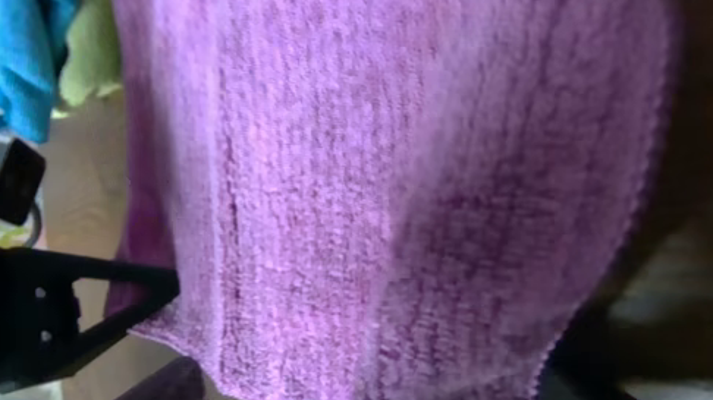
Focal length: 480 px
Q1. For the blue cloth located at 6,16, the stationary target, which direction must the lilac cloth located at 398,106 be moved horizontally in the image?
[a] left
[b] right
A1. [a] left

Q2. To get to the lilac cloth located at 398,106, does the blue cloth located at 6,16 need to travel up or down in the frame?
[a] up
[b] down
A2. [b] down

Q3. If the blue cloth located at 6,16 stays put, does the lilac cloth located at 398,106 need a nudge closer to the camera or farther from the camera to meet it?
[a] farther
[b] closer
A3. [a] farther

